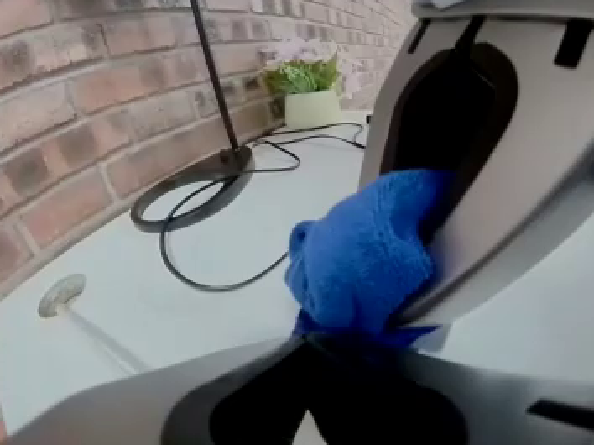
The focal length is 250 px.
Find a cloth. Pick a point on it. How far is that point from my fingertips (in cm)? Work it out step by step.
Where the fingertips would meet: at (319, 325), depth ≈ 11.0 cm
Cloth: at (364, 262), depth ≈ 7.6 cm
Ahead = object depth - fingertip depth = 7.6 - 11.0 = -3.4 cm
Right of the fingertips ≈ 1.1 cm
Down from the fingertips ≈ -3.7 cm
Total distance = √(ahead² + right² + down²) = √((-3.4)² + 1.1² + (-3.7)²) = 5.1 cm
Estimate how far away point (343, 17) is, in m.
0.78
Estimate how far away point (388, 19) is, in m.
1.29
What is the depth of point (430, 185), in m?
0.09
